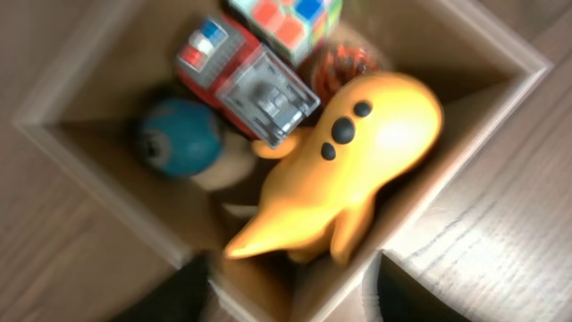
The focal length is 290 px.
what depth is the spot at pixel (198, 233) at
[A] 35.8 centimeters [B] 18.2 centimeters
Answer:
B
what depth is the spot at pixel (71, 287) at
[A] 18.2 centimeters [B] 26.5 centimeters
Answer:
B
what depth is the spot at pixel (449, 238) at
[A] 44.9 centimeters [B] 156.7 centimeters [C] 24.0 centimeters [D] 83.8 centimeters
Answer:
C
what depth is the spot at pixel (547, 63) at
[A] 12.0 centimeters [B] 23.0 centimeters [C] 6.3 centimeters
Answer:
B
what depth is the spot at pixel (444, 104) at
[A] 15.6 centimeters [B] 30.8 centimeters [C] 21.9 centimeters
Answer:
C
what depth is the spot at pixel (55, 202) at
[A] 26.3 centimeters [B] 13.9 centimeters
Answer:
A
